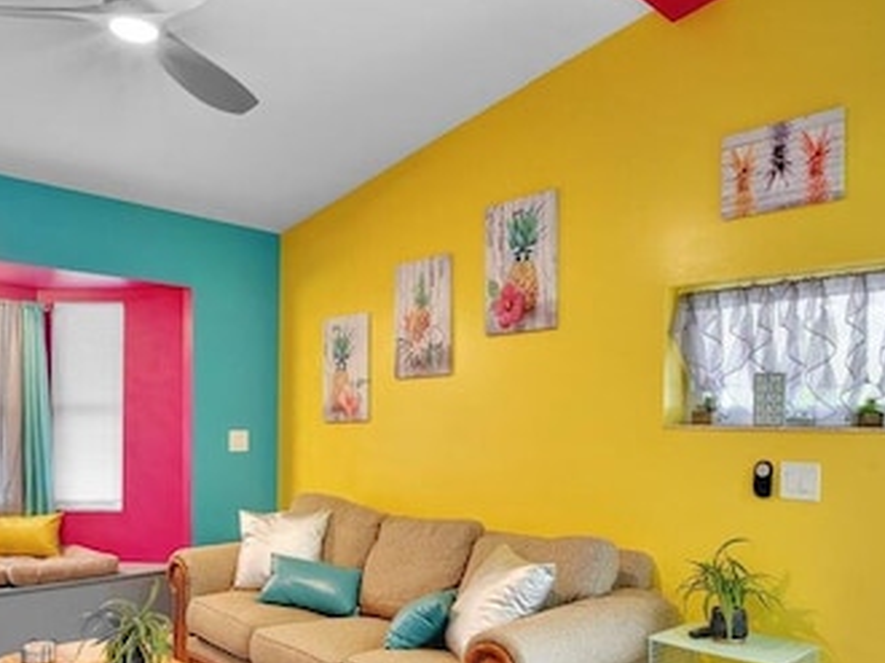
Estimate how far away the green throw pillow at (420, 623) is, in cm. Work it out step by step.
Edge pixels: (385, 646), (455, 589)
Actual span ≈ 35.5 cm
Apparent span = sqrt((455 - 385)^2 + (646 - 589)^2) = 90 px
Focal length ≈ 780 px
Depth = focal length * actual span / apparent span = 780 * 35.5 / 90 = 307.7 cm
